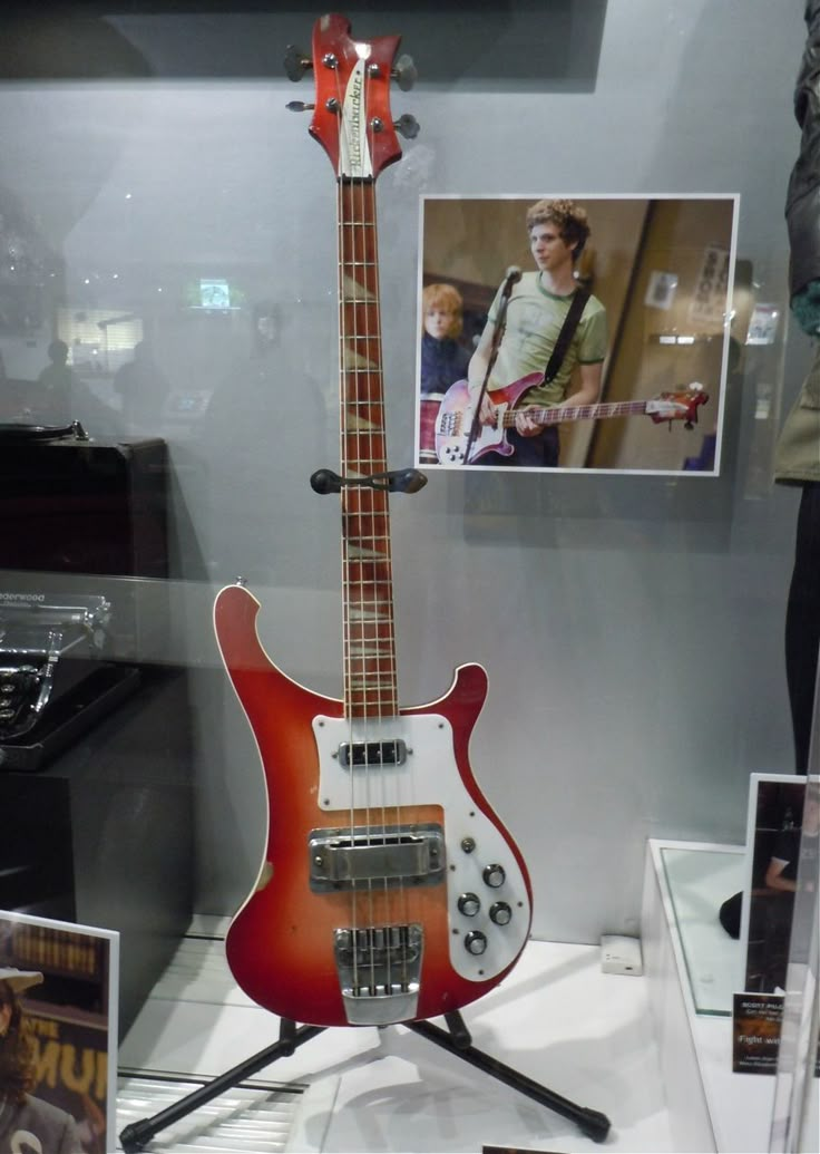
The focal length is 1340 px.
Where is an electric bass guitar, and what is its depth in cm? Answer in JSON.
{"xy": [367, 763], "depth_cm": 147.9}
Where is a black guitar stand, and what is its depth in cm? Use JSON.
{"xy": [303, 1034], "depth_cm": 152.1}
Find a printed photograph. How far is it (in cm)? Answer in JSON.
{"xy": [575, 331], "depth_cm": 165.4}
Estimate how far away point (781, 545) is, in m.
1.681
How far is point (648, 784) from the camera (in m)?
1.782
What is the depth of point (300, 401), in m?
1.708
